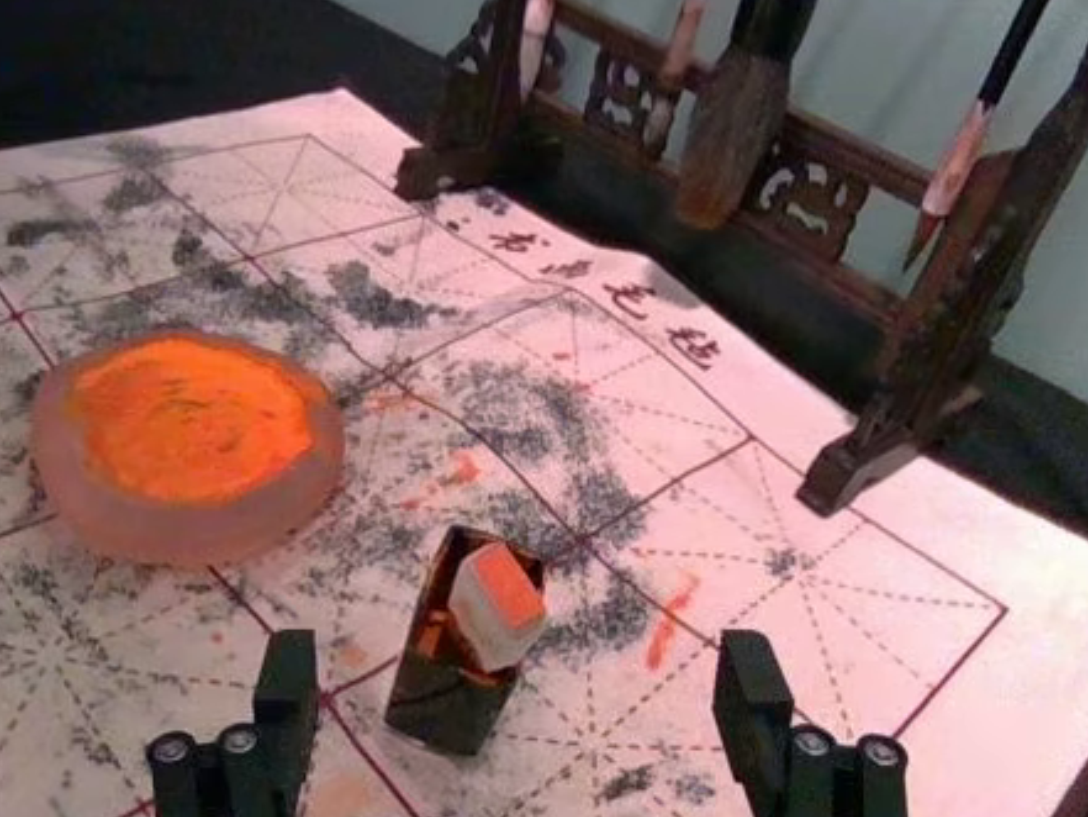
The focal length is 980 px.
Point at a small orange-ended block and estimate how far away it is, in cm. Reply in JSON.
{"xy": [497, 605], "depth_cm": 19.0}
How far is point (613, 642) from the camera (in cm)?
27.7
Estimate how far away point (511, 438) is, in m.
0.336
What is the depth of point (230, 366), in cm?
33.0
